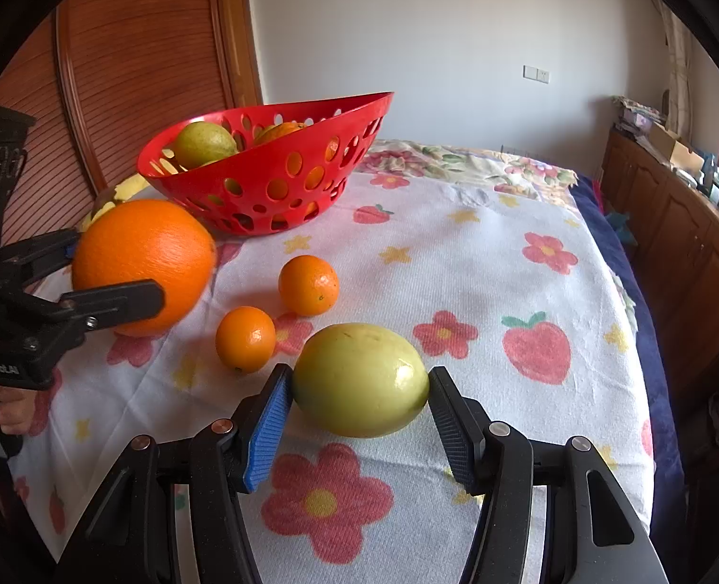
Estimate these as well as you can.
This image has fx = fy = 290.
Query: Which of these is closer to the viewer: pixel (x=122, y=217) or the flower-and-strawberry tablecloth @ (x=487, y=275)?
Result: Pixel (x=122, y=217) is closest.
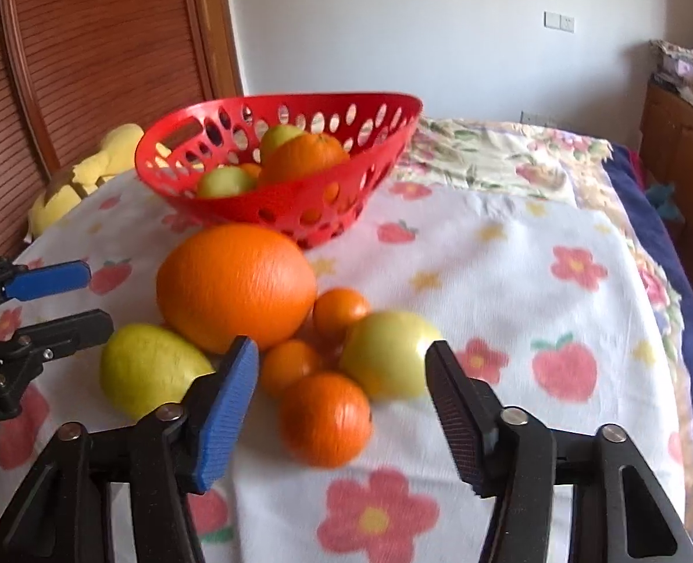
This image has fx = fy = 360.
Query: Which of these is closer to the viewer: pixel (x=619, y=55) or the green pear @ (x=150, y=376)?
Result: The green pear @ (x=150, y=376) is closest.
